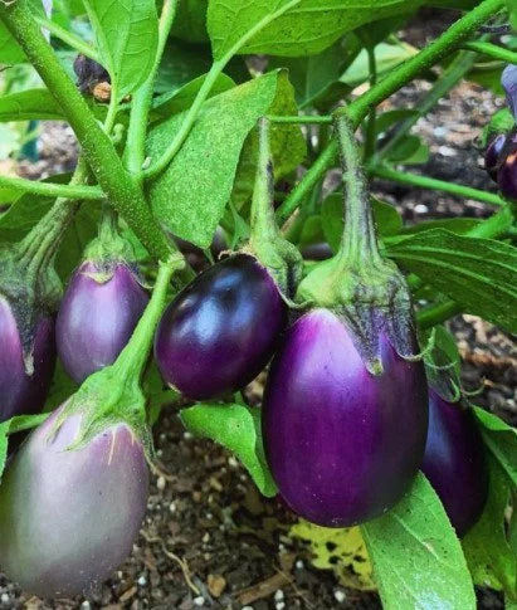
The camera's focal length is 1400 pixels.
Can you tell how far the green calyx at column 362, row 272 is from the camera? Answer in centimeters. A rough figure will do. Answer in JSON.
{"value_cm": 47}

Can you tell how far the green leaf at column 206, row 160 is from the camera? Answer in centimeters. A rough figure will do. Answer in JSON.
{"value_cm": 51}

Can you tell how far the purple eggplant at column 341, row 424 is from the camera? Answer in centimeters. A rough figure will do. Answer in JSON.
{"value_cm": 45}

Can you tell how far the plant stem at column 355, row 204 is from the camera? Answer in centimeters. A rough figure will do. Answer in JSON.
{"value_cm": 48}

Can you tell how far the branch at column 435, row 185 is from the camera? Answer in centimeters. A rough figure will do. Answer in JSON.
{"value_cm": 72}

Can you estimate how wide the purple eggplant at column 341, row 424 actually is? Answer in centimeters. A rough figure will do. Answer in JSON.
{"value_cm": 5}

